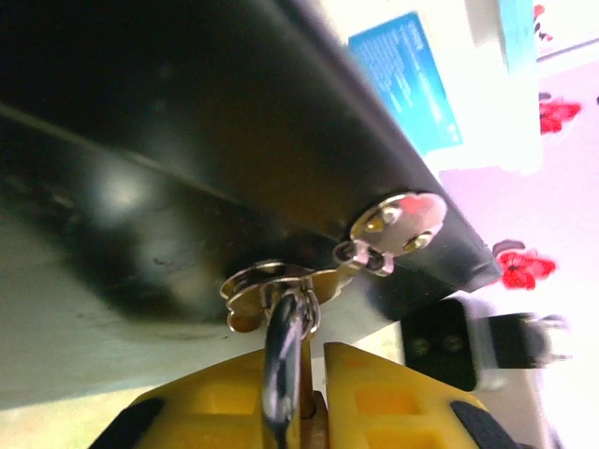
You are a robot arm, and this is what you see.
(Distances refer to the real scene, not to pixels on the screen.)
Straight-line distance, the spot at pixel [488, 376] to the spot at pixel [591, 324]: 20.8 inches.
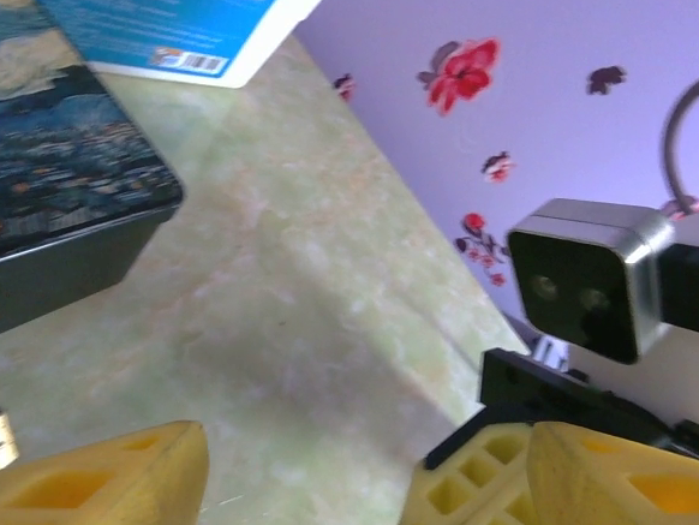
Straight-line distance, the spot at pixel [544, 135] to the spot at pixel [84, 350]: 23.0 inches.
